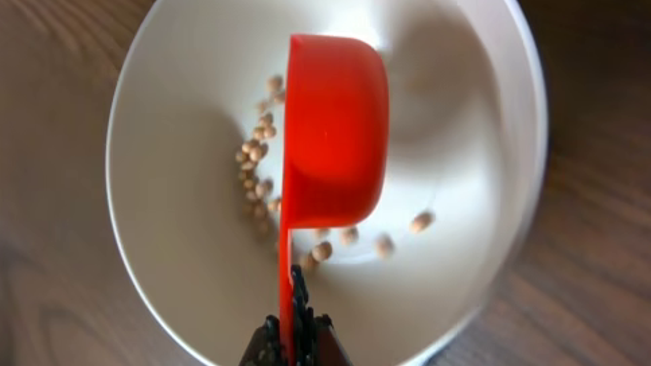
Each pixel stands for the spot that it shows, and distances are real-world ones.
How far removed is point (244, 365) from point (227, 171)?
0.511 feet

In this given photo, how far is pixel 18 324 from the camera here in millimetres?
375

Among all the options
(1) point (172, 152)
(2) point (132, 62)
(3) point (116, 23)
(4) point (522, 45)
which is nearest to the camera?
(4) point (522, 45)

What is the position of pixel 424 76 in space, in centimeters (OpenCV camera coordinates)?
(4.0, -4.4, 18.7)

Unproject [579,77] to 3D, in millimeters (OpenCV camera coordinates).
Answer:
(110, -46, 205)

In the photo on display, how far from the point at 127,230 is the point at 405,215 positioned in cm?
12.1

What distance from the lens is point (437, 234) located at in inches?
7.17

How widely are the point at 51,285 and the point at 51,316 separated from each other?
27mm

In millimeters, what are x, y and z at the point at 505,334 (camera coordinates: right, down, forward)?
(83, 71, 209)

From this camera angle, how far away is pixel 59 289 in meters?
0.351

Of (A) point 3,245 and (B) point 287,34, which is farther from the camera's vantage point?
(A) point 3,245

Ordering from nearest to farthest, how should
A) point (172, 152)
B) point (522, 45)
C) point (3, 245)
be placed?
point (522, 45), point (172, 152), point (3, 245)

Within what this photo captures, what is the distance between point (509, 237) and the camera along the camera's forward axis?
12.0cm

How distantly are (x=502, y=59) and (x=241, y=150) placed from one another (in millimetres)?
133

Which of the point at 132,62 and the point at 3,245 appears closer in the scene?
the point at 132,62

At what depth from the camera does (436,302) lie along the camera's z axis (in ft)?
0.487

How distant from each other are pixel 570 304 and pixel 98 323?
1.054ft

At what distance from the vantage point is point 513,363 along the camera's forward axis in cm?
20.6

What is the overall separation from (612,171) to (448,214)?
0.246 feet

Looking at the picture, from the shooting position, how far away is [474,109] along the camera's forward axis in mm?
173

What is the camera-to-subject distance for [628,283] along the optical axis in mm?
191

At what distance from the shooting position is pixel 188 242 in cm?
20.1
